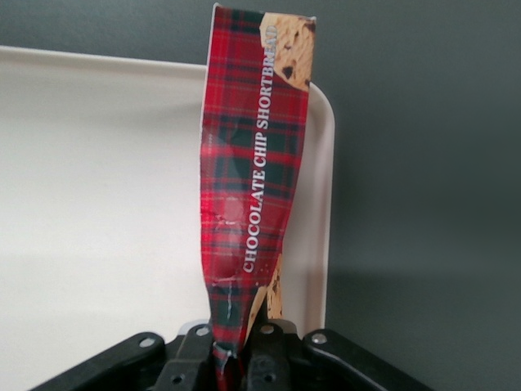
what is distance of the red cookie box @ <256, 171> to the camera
about 4.3 inches
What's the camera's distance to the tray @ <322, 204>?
about 8.4 inches
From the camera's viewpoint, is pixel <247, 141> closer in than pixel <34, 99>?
yep
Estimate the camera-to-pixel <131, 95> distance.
about 8.5 inches
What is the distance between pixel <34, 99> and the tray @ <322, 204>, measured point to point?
about 8.1 inches
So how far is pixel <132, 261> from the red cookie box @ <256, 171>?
about 5.1 inches
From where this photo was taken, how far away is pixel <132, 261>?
about 7.9 inches
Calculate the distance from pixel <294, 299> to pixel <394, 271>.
about 2.7 inches
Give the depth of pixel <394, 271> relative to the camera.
about 8.2 inches
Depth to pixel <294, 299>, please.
about 8.1 inches
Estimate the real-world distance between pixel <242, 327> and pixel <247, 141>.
about 2.5 inches
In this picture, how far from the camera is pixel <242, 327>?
about 4.2 inches
